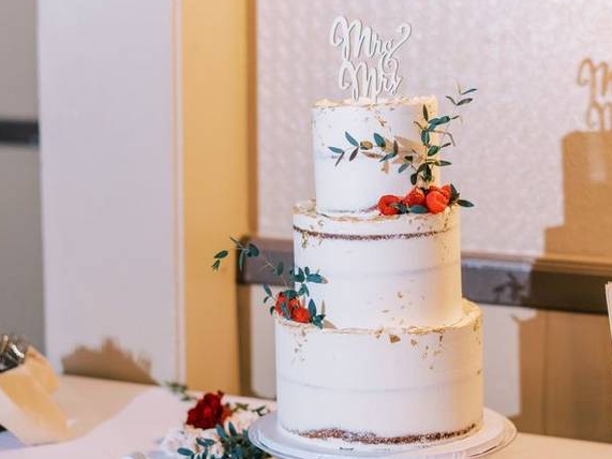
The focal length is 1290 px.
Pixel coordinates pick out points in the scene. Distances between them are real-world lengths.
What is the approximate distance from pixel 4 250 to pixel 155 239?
1.14 m

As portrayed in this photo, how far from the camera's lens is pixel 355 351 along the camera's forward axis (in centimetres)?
150

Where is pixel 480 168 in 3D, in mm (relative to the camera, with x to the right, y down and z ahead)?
(288, -100, 2136)

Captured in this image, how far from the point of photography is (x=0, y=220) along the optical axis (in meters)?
3.13

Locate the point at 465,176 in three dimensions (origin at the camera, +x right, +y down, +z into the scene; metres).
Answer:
(0.27, -0.09, 2.15)

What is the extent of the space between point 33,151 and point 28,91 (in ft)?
0.46

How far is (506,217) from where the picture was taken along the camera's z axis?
2.13 metres

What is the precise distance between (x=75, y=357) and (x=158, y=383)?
0.16m

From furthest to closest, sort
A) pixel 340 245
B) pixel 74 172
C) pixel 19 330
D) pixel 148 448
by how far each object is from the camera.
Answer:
pixel 19 330 → pixel 74 172 → pixel 148 448 → pixel 340 245

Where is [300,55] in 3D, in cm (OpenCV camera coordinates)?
(-1, -30, 224)

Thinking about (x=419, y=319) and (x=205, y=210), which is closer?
(x=419, y=319)

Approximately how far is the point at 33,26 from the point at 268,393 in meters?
1.17

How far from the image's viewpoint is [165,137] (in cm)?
208

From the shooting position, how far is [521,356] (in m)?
2.14

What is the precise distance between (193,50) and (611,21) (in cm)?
67

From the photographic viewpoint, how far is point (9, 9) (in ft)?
9.98

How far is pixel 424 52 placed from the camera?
2144 mm

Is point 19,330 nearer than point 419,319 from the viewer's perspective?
No

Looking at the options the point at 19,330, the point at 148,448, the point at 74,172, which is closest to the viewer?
the point at 148,448

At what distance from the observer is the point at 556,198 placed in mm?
2095

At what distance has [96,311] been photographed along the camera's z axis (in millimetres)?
2182

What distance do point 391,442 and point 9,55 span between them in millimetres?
1869

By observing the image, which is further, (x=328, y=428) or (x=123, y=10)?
(x=123, y=10)
